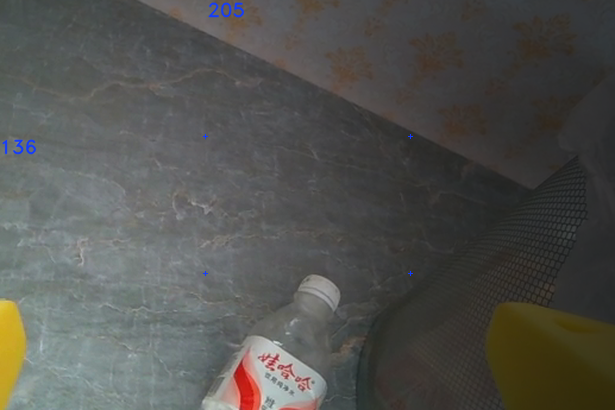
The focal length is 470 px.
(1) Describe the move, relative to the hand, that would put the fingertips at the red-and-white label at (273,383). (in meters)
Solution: 0.012 m to the right, 0.183 m down and 0.128 m forward from the fingertips.
